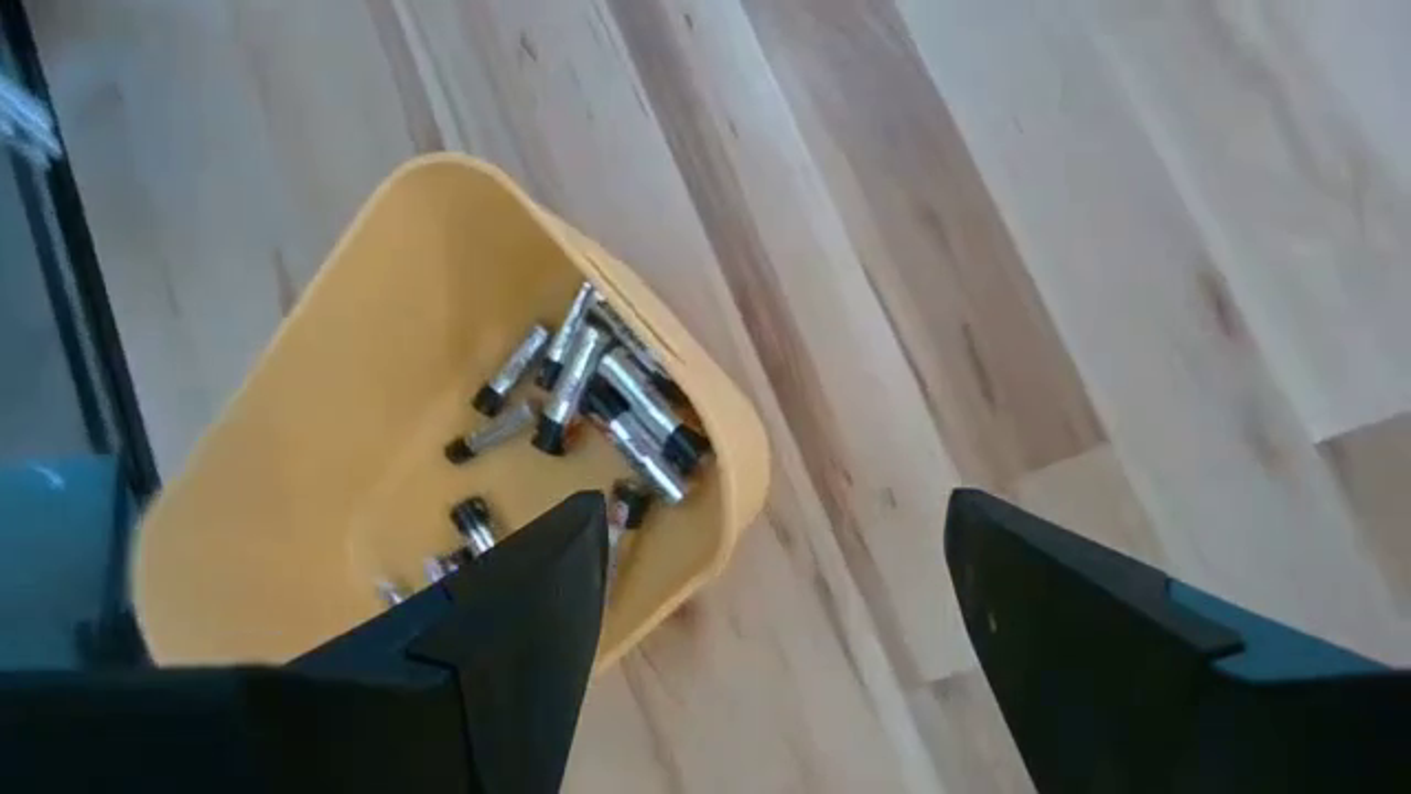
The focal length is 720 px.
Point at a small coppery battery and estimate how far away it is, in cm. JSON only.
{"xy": [497, 387], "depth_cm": 27.1}
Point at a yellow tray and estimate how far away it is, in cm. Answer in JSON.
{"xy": [305, 503], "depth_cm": 27.3}
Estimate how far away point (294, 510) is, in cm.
27.1
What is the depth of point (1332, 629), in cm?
18.6
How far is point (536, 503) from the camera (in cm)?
27.4
